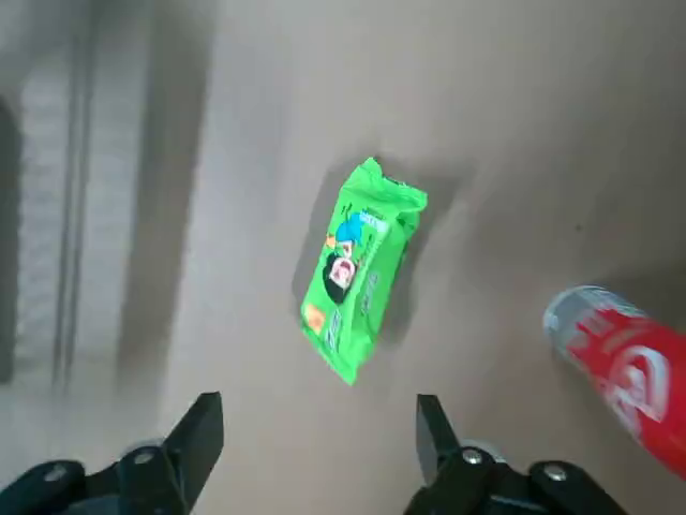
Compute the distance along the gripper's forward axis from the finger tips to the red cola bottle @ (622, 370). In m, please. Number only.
0.045
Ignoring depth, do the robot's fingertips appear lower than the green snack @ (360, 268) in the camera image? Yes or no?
yes
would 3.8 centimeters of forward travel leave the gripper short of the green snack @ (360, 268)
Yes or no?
yes
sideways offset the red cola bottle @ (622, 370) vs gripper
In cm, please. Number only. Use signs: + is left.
-14.4
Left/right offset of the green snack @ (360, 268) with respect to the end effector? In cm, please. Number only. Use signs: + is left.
-1.7
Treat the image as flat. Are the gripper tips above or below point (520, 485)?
above
